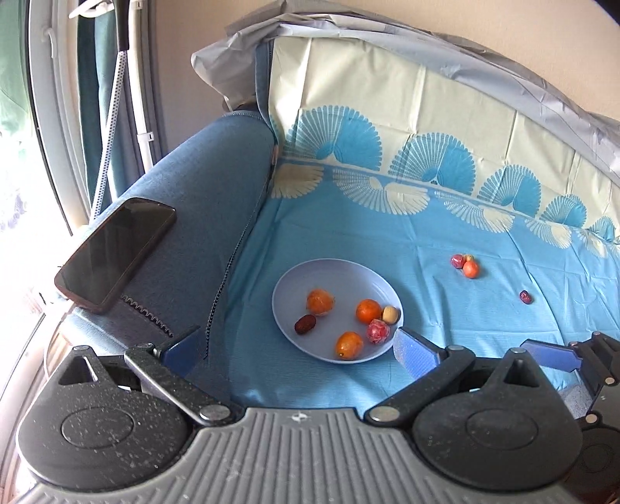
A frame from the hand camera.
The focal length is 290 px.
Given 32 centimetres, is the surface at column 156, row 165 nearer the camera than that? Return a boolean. false
